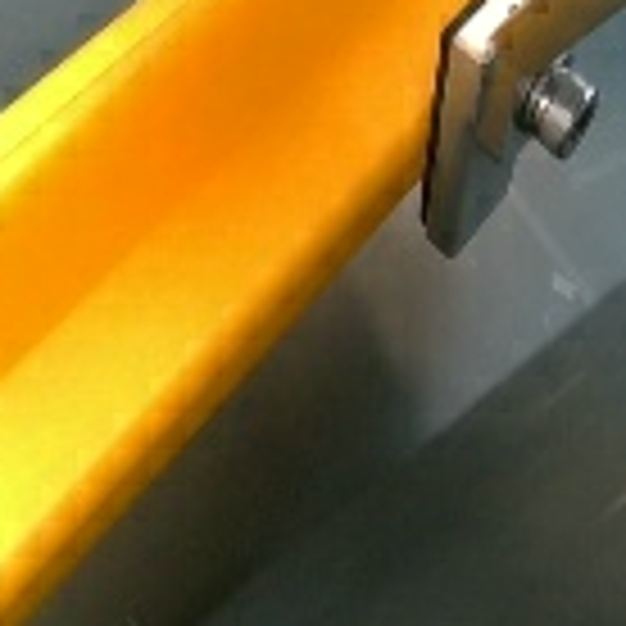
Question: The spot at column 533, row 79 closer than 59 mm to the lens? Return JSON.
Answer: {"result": false}

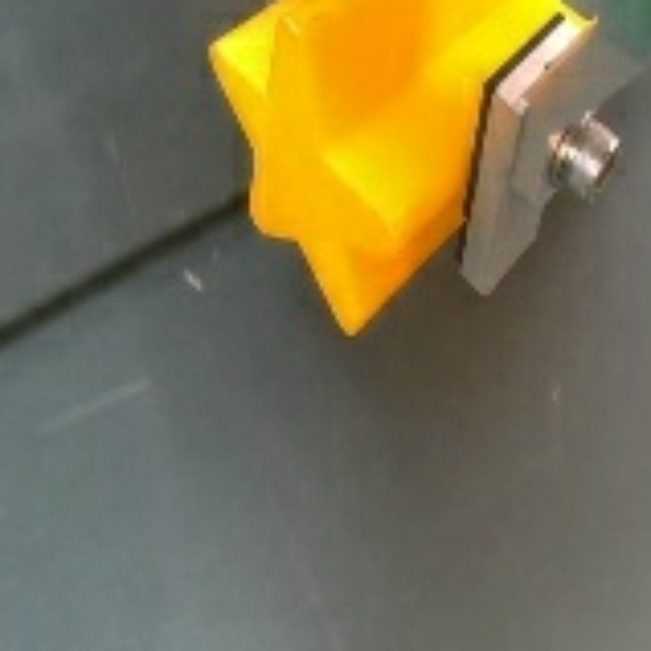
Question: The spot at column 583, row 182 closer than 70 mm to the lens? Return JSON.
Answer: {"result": false}

